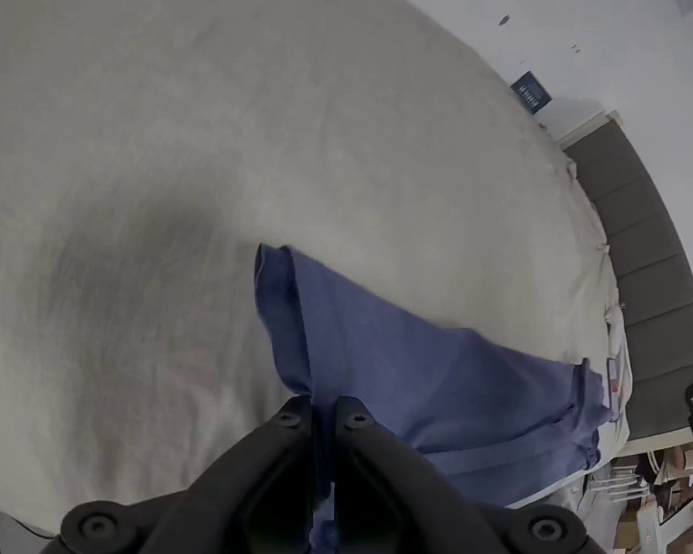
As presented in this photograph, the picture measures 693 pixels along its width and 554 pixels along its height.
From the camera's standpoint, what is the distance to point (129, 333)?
0.12 m

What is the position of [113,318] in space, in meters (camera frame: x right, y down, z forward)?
(-0.109, 0.021, 0.120)

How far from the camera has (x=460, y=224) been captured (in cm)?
32.3

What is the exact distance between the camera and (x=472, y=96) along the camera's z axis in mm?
535

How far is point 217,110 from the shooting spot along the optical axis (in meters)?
0.18

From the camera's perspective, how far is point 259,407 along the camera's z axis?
0.15m

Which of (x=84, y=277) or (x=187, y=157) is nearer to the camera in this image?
(x=84, y=277)

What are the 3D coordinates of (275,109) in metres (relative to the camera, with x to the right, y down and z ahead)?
(-0.053, -0.129, 0.216)

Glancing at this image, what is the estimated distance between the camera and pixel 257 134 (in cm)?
19.8

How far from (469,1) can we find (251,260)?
112.0 cm

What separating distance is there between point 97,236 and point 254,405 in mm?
119

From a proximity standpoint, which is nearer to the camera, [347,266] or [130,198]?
[130,198]

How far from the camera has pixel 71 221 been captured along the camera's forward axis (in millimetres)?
116

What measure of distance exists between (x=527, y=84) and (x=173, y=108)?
4.190 ft

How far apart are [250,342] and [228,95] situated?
17.4 cm

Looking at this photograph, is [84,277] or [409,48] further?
[409,48]

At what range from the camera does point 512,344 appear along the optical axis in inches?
12.67

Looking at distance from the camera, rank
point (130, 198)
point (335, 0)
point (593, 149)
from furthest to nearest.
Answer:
point (593, 149)
point (335, 0)
point (130, 198)

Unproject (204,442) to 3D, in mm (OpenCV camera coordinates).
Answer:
(-68, 82, 130)

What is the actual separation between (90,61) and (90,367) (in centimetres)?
20.2

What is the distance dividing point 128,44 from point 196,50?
0.184ft

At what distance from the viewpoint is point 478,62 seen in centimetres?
79.2

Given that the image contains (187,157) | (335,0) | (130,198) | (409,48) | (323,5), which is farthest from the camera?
(409,48)
